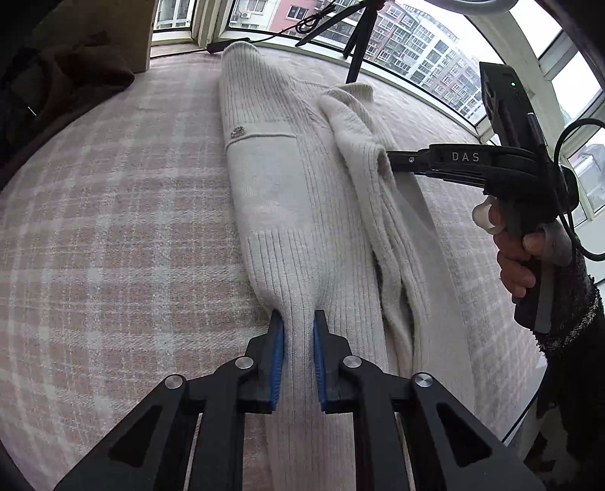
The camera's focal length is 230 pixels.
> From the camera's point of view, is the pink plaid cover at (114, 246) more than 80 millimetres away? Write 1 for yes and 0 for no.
1
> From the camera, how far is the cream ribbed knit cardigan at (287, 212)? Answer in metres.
0.139 metres
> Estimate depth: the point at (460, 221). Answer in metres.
0.252 metres
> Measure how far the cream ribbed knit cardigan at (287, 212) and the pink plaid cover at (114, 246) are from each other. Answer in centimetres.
11.4 centimetres
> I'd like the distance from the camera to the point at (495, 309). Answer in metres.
0.217 metres
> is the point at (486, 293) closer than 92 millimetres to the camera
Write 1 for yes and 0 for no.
0
